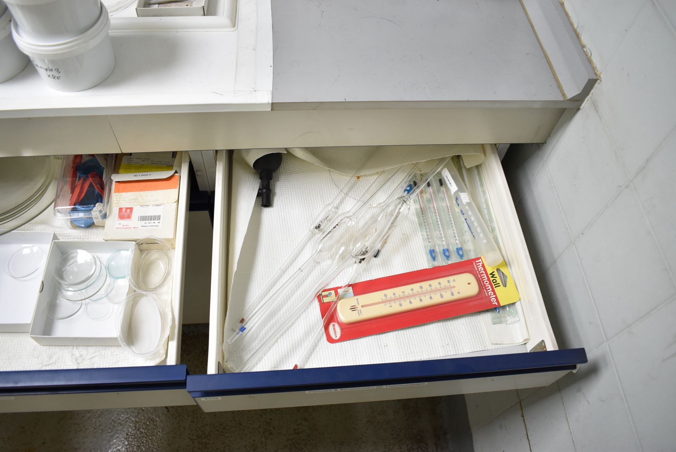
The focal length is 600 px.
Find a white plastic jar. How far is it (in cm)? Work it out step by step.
Location: (71, 56)
Endpoints: (21, 50), (114, 56)
Size in pixels = sqrt((114 - 21)^2 + (56 - 50)^2) = 93 px
Physical size ≈ 11.3 cm
Distance from the camera = focal length * physical size / size in pixels = 600 * 11.3 / 93 = 72.9 cm
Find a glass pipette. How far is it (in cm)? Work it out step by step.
Location: (354, 257)
Endpoints: (241, 370), (448, 157)
Size in pixels = sqrt((448 - 241)^2 + (370 - 157)^2) = 297 px
Physical size ≈ 45.2 cm
Distance from the camera = focal length * physical size / size in pixels = 600 * 45.2 / 297 = 91.3 cm
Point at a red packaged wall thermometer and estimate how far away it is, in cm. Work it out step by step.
Location: (416, 298)
Endpoints: (323, 317), (512, 279)
Size in pixels = sqrt((512 - 323)^2 + (317 - 279)^2) = 193 px
Physical size ≈ 27.7 cm
Distance from the camera = focal length * physical size / size in pixels = 600 * 27.7 / 193 = 86.1 cm
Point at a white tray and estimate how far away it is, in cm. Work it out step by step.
Location: (78, 321)
Endpoints: (65, 344), (86, 242)
Size in pixels = sqrt((86 - 65)^2 + (344 - 242)^2) = 104 px
Physical size ≈ 14.4 cm
Distance from the camera = focal length * physical size / size in pixels = 600 * 14.4 / 104 = 83.1 cm
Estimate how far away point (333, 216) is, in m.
0.936
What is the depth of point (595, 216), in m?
0.796
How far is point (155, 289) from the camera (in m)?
0.841
